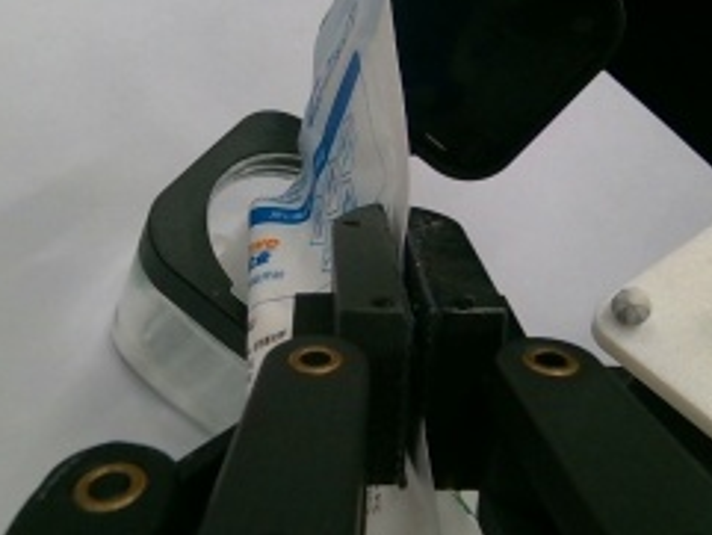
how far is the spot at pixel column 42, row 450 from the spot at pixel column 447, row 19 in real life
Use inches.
They're about 7.2 inches apart.
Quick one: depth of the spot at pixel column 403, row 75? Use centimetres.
Looks like 19.9 centimetres.
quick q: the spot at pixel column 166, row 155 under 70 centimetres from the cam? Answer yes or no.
yes
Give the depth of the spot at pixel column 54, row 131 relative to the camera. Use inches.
I'd say 10.1 inches.
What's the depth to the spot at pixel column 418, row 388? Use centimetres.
Approximately 8.8 centimetres.
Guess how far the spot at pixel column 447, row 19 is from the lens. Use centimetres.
Somewhere near 18.5 centimetres.
